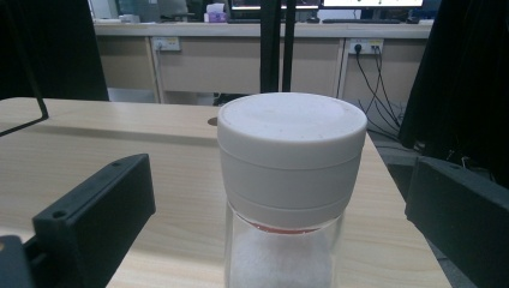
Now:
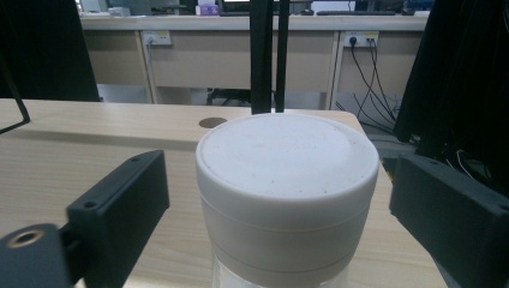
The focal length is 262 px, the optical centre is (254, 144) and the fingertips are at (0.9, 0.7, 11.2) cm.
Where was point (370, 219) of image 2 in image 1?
[371, 206]
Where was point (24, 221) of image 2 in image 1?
[44, 203]
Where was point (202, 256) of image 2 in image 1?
[211, 235]
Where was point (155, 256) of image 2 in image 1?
[168, 235]
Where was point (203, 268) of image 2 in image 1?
[213, 245]
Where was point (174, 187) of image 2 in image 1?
[184, 177]
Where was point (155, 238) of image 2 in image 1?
[167, 220]
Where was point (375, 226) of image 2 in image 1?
[374, 214]
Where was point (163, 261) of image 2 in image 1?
[176, 239]
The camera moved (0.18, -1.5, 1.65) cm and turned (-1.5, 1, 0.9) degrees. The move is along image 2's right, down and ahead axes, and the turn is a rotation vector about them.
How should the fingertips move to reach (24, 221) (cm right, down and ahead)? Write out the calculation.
In image 1: (44, 203)
Lens distortion: small
With the camera's turn undone = (44, 203) rotated by (1.5, -1, -0.9) degrees = (39, 200)
Shift in y = 200 - 221 = -21 px
Pixels from centre = 200 - 144 = 56 px
Depth = (focal length * move down - pixels from centre * move ahead) / shift = (262 * (-1.5) - 56 * 1.65) / (-21) = (-393 - 92.4) / (-21) = -485.4 / (-21) = 23.1 cm
Right of the camera ~ -20.5 cm
Down from the camera ~ 6.9 cm
From the fingertips = (right, down, depth) - fingertips = (-20.5, 6.9, 23.1) - (0.9, 0.7, 11.2) = (-21.4, 6.2, 11.9) cm
Between the fingers? no
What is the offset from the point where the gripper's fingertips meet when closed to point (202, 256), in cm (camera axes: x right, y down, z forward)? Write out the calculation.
In image 1: (211, 235)
Lens distortion: small
With the camera's turn undone = (211, 235) rotated by (1.5, -1, -0.9) degrees = (208, 228)
Shift in y = 228 - 256 = -28 px
Pixels from centre = 228 - 144 = 84 px
Depth = (focal length * move down - pixels from centre * move ahead) / shift = (262 * (-1.5) - 84 * 1.65) / (-28) = (-393 - 138.6) / (-28) = -531.6 / (-28) = 19.0 cm
Right of the camera = (x - centre x) * depth / focal length = (202 - 254) * 19.0 / 262 = -3.8 cm
Down from the camera = (y - centre y) * depth / focal length = (256 - 144) * 19.0 / 262 = 8.1 cm
From the fingertips = (right, down, depth) - fingertips = (-3.8, 8.1, 19.0) - (0.9, 0.7, 11.2) = (-4.7, 7.4, 7.8) cm
Between the fingers? no
